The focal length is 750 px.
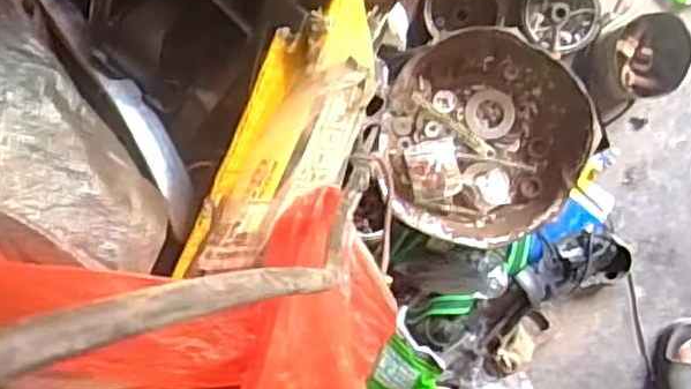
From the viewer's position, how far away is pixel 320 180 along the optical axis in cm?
36.2

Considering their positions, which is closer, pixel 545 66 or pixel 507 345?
pixel 545 66

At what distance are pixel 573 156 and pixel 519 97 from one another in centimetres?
10.2

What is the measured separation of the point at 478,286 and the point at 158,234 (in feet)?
2.472

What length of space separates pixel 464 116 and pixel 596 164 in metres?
0.218

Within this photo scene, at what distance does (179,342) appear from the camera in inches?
11.81

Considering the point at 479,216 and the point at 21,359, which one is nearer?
the point at 21,359

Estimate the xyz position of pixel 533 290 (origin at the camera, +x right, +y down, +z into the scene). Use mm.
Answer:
(260, 132, 1022)

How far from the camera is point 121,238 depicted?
293 millimetres

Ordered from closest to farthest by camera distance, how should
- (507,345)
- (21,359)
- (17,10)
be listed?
1. (21,359)
2. (17,10)
3. (507,345)

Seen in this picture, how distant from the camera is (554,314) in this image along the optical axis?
3.474 feet

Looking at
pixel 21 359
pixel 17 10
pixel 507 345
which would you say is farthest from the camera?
pixel 507 345

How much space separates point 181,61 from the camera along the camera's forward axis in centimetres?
32.2

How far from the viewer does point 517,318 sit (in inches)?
40.76

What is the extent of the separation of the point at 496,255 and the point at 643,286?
221 mm

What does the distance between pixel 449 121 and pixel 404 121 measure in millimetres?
58

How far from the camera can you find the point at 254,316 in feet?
1.018

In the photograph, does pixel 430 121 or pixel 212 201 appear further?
pixel 430 121

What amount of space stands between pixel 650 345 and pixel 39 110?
97.8 cm

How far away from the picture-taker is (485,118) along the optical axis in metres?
0.955

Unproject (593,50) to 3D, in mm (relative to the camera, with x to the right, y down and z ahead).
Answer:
(336, -196, 993)

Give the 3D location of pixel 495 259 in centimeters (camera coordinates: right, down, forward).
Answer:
(20.7, 8.9, 102.3)

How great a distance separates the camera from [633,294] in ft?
3.431
